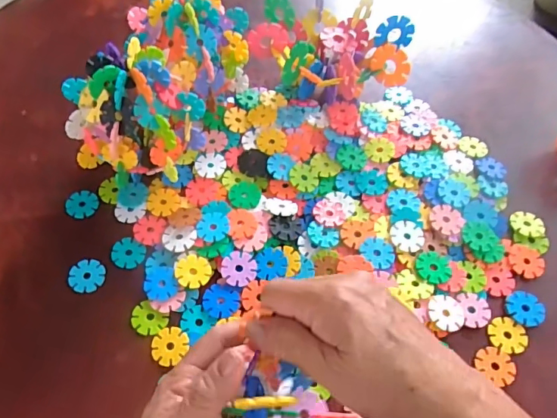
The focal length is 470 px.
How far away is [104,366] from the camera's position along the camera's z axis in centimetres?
36.9

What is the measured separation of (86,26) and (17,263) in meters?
0.334

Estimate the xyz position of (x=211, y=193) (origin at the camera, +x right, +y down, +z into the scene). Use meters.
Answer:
(-0.068, -0.015, 0.469)

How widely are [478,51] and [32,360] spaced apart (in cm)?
60.4

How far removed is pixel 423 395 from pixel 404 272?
0.218 metres

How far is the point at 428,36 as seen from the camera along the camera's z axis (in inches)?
24.62

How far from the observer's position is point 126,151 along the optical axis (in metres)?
0.409

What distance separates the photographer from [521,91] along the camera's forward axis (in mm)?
591

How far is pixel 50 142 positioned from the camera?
495 millimetres

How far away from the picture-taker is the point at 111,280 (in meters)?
0.415

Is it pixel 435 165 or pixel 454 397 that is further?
pixel 435 165

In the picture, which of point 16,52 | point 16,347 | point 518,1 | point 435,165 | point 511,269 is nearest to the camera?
point 16,347

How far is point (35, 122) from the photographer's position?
510 millimetres

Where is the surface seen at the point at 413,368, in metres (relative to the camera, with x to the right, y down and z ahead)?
(0.063, 0.076, 0.227)

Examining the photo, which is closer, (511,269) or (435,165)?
(511,269)

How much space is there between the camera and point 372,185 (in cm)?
48.7

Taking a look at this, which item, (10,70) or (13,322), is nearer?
(13,322)

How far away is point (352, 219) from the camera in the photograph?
0.460m

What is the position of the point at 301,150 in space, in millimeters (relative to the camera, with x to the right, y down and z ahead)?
(22, -60, 502)

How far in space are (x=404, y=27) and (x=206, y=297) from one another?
1.167ft

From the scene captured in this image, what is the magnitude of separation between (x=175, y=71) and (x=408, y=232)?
25.9 cm

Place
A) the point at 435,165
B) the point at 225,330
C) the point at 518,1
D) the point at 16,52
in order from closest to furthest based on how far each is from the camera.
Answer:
the point at 225,330, the point at 435,165, the point at 16,52, the point at 518,1
